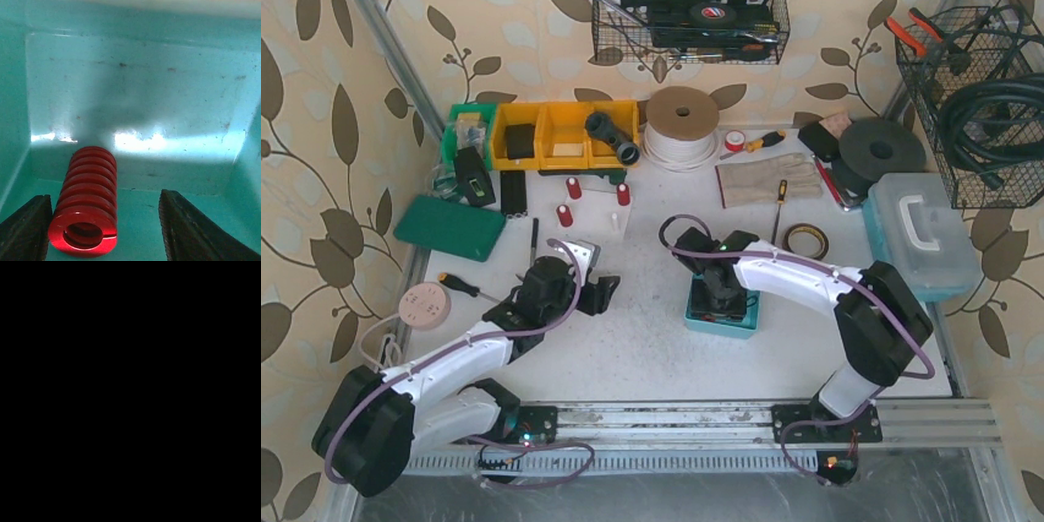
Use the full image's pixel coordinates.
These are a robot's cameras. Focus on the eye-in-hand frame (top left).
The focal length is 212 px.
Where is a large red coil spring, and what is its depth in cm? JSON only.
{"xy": [86, 212], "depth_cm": 8.2}
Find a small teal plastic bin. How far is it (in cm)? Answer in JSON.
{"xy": [145, 98], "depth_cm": 11.4}
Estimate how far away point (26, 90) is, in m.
0.113
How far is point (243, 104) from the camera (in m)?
0.114
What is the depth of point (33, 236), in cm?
7.2
